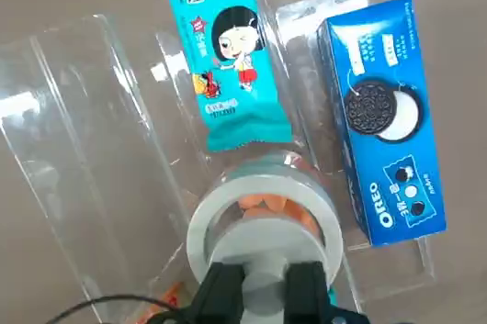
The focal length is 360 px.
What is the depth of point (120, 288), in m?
0.373
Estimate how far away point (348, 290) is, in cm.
38.2
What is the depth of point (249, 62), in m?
0.202
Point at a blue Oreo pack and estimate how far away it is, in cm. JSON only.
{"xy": [369, 45], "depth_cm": 24.3}
